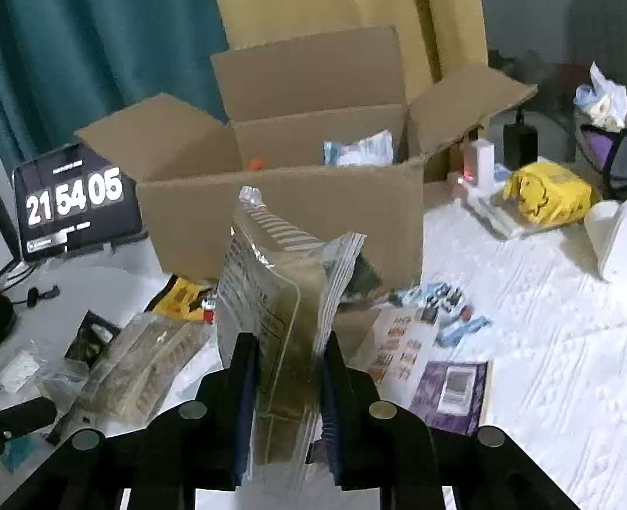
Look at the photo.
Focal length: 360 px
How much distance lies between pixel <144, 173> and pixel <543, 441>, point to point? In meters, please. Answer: 0.422 meters
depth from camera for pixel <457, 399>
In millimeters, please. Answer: 208 millimeters
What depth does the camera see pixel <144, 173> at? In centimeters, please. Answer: 33.9 centimeters
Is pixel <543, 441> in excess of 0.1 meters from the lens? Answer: yep
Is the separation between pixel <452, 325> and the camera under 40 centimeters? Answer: yep
